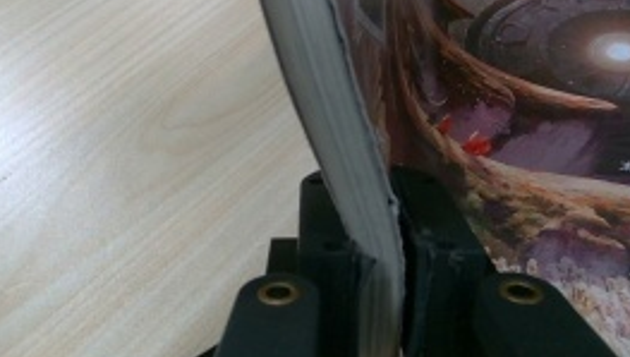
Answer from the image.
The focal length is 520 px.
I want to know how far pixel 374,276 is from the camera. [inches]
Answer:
3.1 in
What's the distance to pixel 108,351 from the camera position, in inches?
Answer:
5.8 in
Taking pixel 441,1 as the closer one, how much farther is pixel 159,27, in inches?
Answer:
1.4 in
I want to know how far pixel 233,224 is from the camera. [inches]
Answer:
6.6 in
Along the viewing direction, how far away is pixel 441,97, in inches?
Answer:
6.9 in
